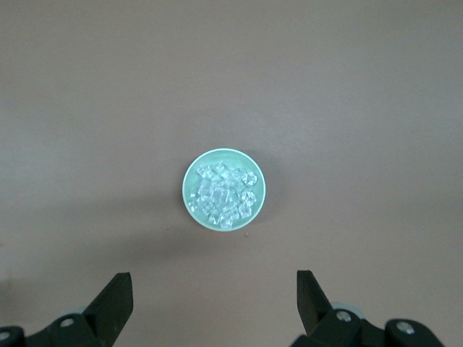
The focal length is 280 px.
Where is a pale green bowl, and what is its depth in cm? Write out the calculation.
Position in the image: (235, 159)
Edge pixels: (182, 189), (265, 189)
Apparent span = 265 − 182 = 83 px
Actual span ≈ 13.4 cm
Distance from the camera = focal length × actual span / apparent span = 280 × 13.4 / 83 = 45.2 cm
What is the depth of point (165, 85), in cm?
49.4
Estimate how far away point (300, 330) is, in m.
0.522
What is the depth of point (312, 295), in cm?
12.0
